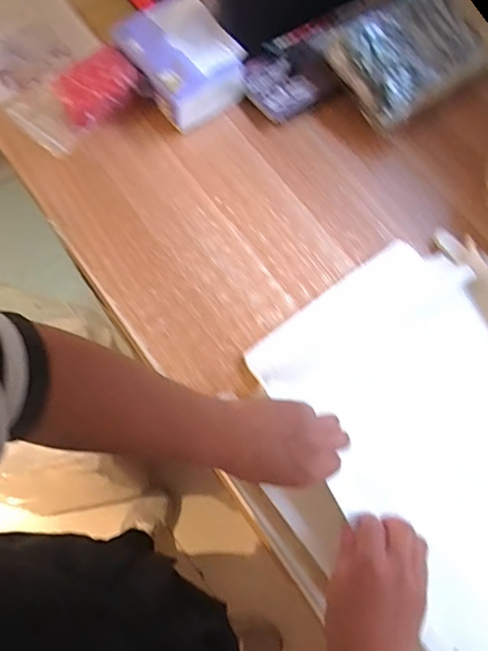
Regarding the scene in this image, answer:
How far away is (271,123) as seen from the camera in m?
0.628

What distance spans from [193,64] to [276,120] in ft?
0.385

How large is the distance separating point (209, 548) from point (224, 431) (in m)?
0.957

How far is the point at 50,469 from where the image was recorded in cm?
83.0

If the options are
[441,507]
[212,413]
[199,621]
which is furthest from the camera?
[441,507]

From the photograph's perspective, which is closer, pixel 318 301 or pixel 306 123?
pixel 318 301

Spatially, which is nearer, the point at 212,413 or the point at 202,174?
the point at 212,413

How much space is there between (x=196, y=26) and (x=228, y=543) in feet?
3.538

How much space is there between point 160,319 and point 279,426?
0.668 ft

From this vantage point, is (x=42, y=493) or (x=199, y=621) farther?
(x=42, y=493)

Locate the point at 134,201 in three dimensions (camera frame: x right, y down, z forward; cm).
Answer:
(-12.4, -14.1, 58.2)

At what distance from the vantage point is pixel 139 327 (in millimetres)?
554

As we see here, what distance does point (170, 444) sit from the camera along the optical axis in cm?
37.0

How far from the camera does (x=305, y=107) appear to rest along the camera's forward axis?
633 mm

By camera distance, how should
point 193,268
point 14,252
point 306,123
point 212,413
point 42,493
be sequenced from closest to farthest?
point 212,413 → point 193,268 → point 306,123 → point 42,493 → point 14,252

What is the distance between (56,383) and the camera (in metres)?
0.300

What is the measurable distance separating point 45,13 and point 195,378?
0.628 m

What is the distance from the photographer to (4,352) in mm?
267

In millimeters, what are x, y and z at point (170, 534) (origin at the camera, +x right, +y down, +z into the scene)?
(-176, 499, 1214)

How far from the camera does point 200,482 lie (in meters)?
1.221

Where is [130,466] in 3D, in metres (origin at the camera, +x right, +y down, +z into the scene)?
(-0.258, 0.321, 1.160)

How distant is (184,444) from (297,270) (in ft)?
0.877

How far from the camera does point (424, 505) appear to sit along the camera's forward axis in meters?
0.505
